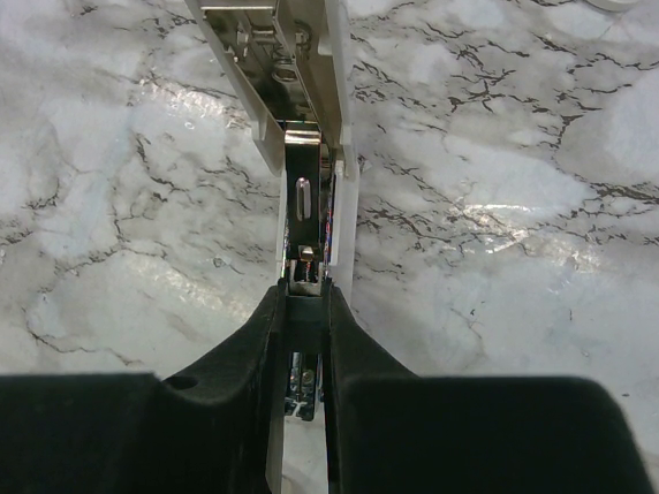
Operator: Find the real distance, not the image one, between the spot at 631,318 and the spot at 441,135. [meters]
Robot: Around 0.099 meters.
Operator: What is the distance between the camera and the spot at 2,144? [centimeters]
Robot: Approximately 19.4 centimeters.
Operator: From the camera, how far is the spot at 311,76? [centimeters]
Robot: About 9.8 centimeters from the camera.
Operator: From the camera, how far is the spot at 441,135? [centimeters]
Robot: It's roughly 17.3 centimeters from the lens.
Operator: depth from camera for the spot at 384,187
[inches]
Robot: I'd estimate 7.0 inches.
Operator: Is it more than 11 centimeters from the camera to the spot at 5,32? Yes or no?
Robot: yes
